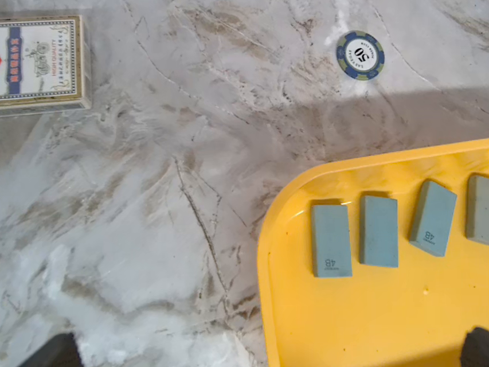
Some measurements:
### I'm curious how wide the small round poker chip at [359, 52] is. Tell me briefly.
Something like 3.9 centimetres.

